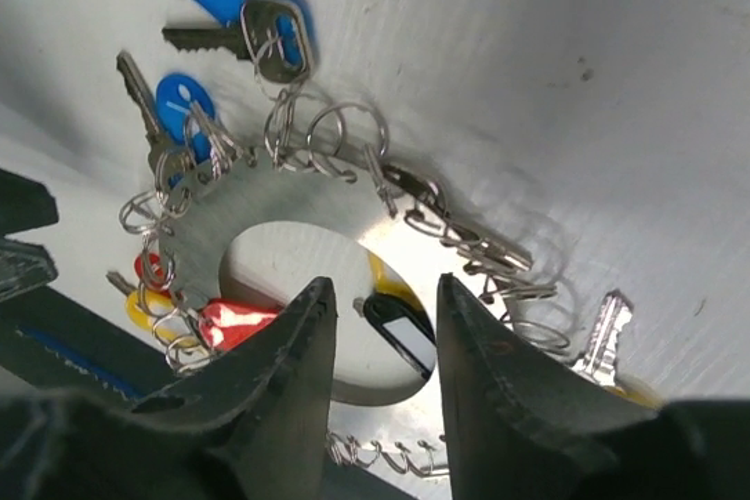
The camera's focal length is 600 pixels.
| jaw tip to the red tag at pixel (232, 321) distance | 4.2 in |
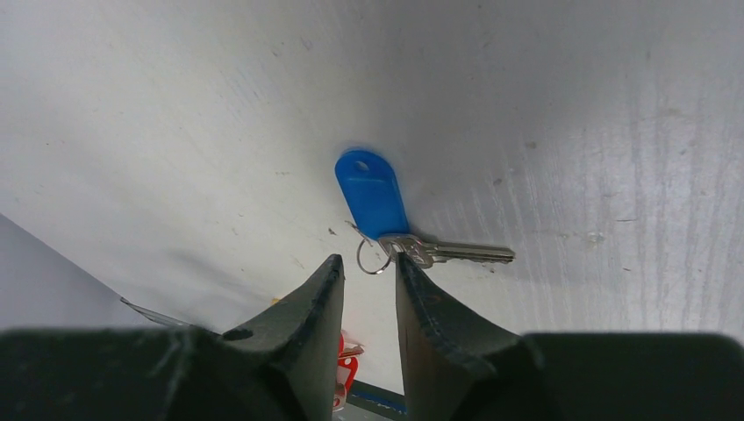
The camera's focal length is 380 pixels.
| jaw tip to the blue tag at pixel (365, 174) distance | 1.5 in |
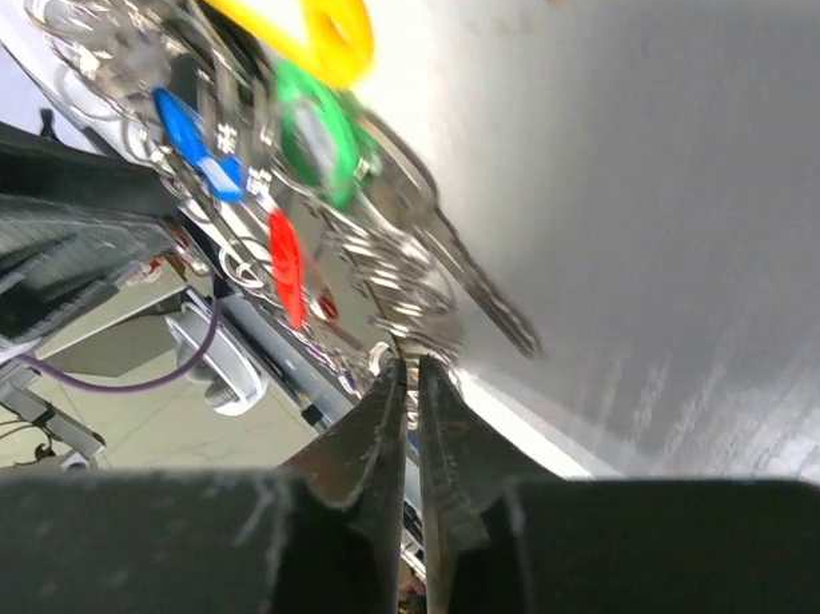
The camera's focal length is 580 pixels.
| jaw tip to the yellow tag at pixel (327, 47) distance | 3.3 in |
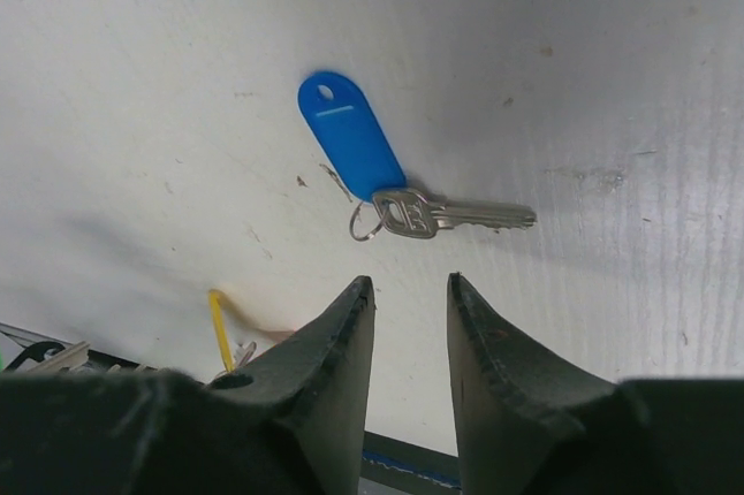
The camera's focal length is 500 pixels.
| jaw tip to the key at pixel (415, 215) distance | 1.1 in |
